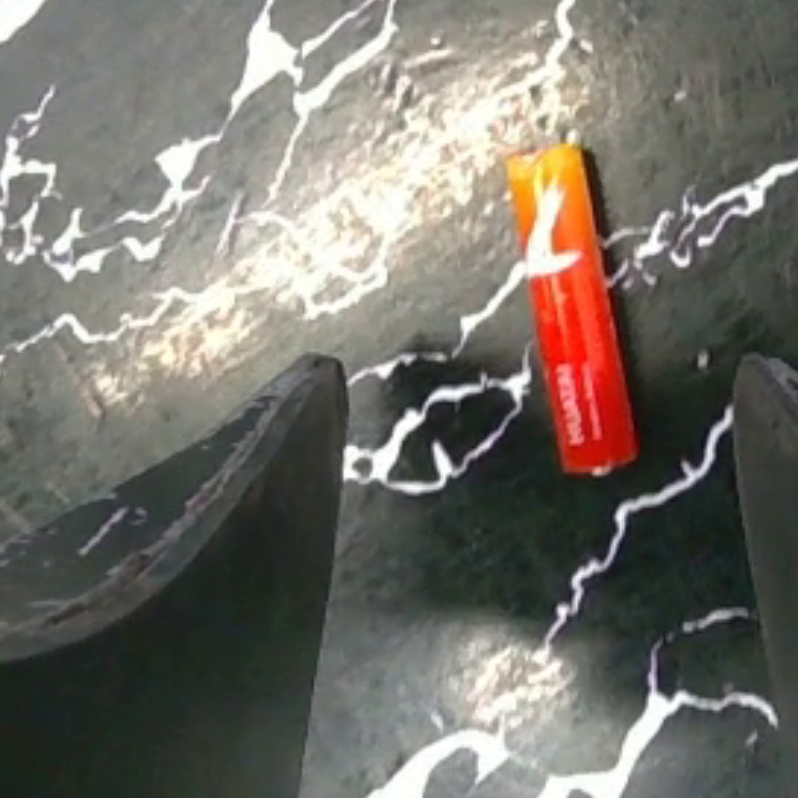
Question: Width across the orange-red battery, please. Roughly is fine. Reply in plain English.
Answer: The width of the orange-red battery is 1 centimeter.

